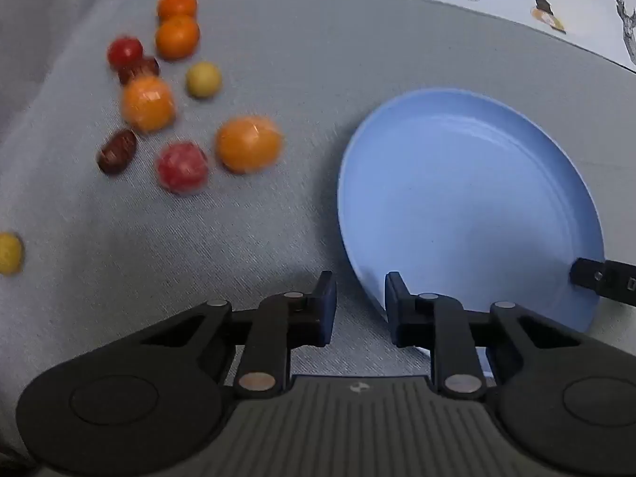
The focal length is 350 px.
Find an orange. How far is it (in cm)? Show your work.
Position in the image: (248, 142)
Opposite edges: (215, 150), (283, 137)
Size in pixels = √((283 - 215)² + (150 - 137)²) = 69 px
True size ≈ 4.1 cm
Distance from the camera = focal length · true size / size in pixels = 350 · 4.1 / 69 = 20.8 cm
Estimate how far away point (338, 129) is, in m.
0.239
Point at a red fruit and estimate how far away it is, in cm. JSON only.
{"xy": [183, 162], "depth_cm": 17.5}
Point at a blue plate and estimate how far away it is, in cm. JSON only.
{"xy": [457, 196], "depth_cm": 23.0}
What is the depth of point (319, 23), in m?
0.293
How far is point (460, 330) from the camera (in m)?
0.082
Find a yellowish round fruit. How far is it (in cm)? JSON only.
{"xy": [203, 76], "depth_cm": 21.4}
